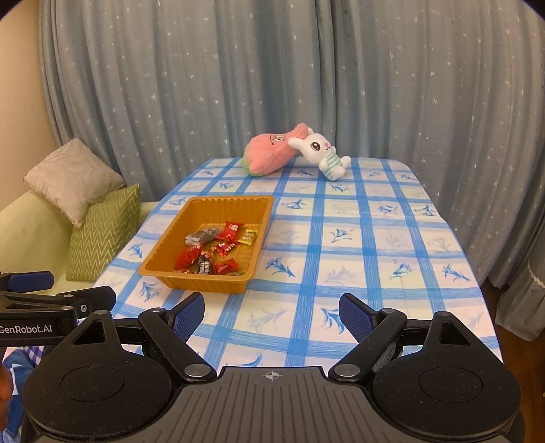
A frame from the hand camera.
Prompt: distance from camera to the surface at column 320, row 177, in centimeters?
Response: 80.3 cm.

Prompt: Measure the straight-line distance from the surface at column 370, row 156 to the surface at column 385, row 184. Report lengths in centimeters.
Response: 26.7 cm.

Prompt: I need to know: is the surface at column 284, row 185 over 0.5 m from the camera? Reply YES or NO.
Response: YES.

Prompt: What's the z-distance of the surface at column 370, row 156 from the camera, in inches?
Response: 36.8 in.

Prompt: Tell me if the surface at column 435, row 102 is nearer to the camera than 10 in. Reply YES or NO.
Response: NO.

